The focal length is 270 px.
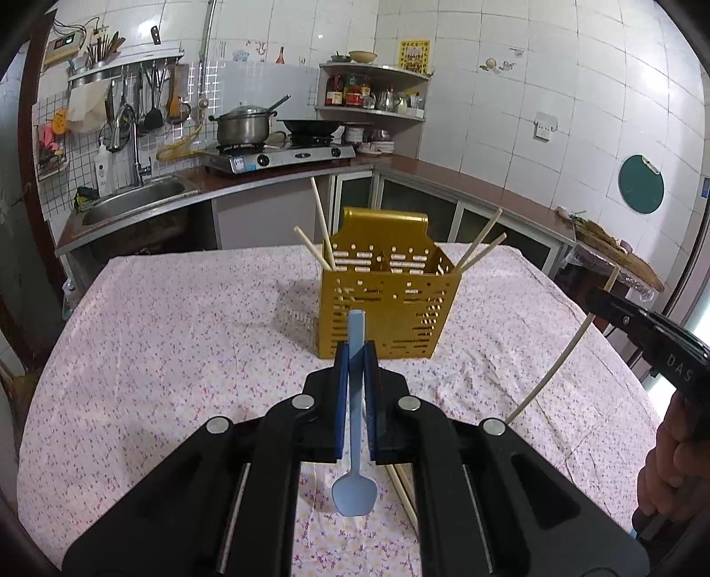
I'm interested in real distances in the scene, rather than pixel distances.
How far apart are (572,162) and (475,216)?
2.714 ft

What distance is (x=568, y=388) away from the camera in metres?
0.308

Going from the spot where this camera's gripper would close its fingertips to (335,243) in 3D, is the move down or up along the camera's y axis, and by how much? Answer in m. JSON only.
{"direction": "up", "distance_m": 0.083}

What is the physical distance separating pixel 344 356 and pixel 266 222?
3.798 feet

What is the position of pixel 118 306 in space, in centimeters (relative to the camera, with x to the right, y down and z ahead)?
(-39.7, 3.8, 33.4)

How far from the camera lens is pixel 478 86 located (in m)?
1.295

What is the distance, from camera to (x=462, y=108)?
1446 millimetres

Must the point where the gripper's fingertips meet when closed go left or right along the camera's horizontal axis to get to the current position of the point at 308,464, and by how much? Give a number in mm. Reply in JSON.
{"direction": "left", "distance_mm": 45}

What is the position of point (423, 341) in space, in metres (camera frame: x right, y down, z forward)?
(0.089, 0.074, 0.340)

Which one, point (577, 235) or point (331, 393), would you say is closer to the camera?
point (331, 393)

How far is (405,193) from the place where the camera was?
1418 millimetres

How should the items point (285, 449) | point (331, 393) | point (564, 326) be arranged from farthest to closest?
point (564, 326)
point (331, 393)
point (285, 449)

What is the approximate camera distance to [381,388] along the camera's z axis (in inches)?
3.38

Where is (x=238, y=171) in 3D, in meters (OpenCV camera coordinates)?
(-0.450, -0.431, 0.931)

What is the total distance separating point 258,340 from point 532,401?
0.387 m

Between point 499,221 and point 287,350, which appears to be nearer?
point 287,350

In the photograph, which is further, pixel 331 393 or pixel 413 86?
pixel 413 86

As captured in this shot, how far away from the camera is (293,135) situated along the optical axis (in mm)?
1285

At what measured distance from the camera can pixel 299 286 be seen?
17.50 inches

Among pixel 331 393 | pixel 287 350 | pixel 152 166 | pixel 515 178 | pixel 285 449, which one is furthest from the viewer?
pixel 515 178

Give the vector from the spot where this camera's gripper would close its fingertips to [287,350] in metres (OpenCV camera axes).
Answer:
(-0.086, 0.051, 0.210)

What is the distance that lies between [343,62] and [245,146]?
95.4 centimetres

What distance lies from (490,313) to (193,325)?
0.488 meters

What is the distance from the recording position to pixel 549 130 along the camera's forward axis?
3.713ft

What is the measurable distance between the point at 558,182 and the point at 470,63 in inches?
37.53

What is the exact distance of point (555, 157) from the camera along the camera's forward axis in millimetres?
1183

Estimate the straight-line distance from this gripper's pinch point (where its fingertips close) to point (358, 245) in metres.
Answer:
0.224
